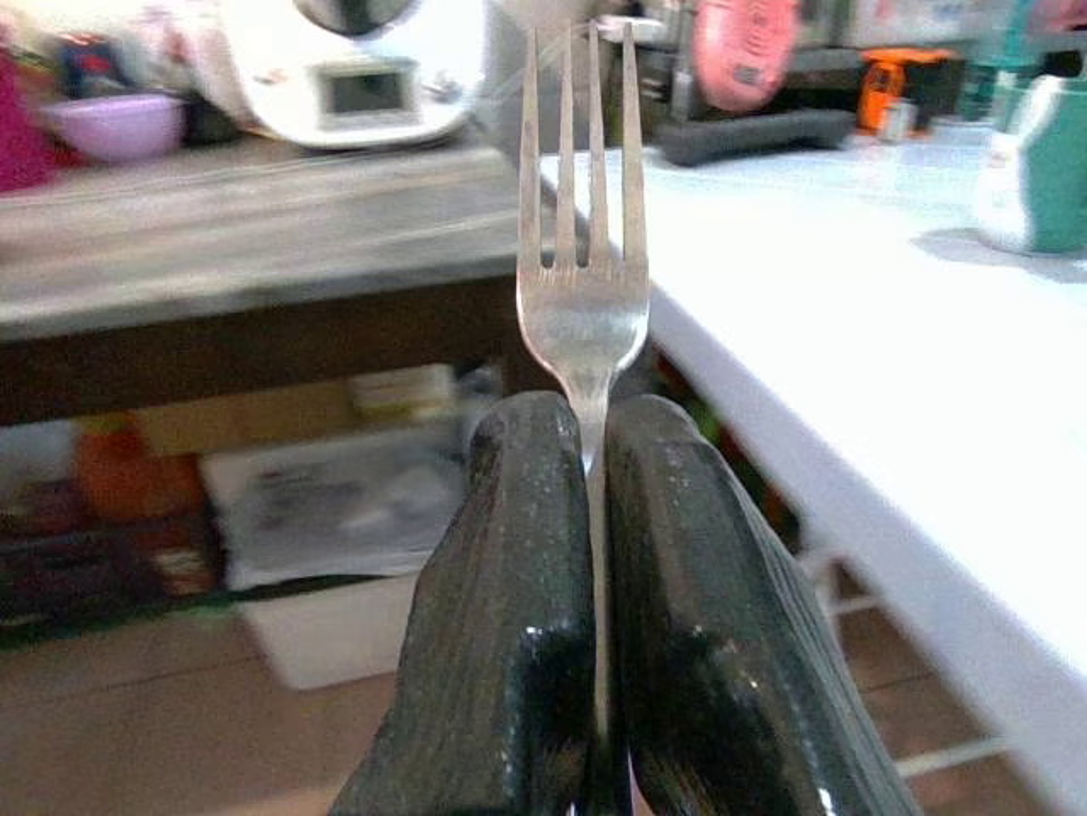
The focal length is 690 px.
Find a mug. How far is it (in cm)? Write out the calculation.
Location: (1031, 182)
Edges: (1030, 80), (1030, 252)
Span in pixels = 252 - 80 = 172 px
True span: about 10.0 cm
Distance from the camera = focal length * true span / span in pixels = 690 * 10.0 / 172 = 40.1 cm
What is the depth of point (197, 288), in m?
0.461
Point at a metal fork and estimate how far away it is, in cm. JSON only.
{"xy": [583, 315], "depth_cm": 11.8}
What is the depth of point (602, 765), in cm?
6.9
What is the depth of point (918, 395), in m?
0.303
